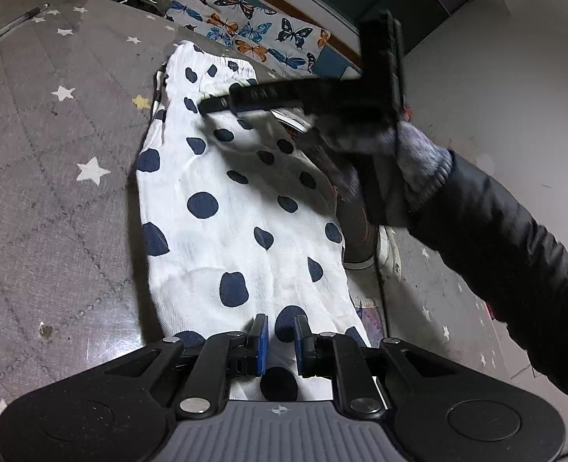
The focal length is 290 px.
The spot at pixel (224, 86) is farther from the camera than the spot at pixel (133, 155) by 13.3 cm.
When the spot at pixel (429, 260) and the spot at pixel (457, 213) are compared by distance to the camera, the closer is the spot at pixel (457, 213).
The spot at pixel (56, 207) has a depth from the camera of 12.6 cm.
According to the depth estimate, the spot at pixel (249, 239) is 18.7 cm from the camera.
